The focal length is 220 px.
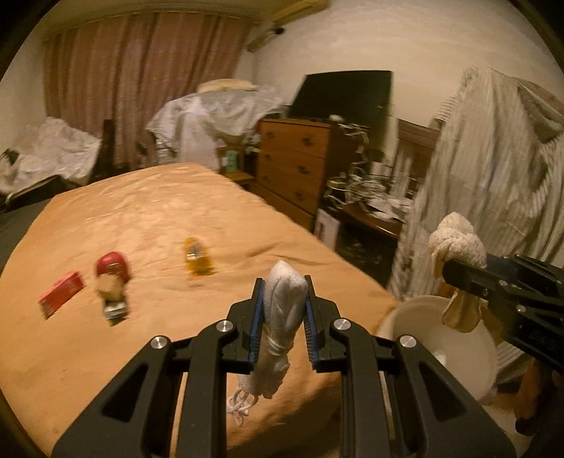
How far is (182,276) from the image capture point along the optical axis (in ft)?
1.272

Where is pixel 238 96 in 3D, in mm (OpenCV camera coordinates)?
(-464, -1394, 1852)

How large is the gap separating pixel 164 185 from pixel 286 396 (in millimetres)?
966

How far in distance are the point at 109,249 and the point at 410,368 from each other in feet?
2.062

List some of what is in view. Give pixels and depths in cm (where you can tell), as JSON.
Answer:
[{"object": "red box", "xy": [62, 294]}, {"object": "white bucket", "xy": [448, 338], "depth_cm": 32.3}, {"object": "bed", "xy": [141, 218], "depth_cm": 58.6}, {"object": "red-capped bottle", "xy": [113, 285], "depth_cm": 27.0}, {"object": "wooden dresser", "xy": [293, 166], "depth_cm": 145.2}, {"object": "white rolled rag", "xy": [282, 317], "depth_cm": 9.2}]

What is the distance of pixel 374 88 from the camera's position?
112.6cm

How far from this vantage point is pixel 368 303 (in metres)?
0.361

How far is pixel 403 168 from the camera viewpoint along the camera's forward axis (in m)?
1.123

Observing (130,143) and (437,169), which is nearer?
(437,169)

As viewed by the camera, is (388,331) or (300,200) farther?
(300,200)

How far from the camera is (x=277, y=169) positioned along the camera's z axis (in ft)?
5.307

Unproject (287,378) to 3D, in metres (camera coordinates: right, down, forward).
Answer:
(0.005, 0.194, 0.239)

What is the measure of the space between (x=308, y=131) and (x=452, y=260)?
131.4cm

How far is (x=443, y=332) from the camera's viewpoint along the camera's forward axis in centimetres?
33.3

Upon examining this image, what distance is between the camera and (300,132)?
1.314 metres

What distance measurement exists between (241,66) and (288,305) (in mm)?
3097

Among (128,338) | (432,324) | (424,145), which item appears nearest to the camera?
(128,338)

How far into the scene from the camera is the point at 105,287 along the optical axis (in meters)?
0.261
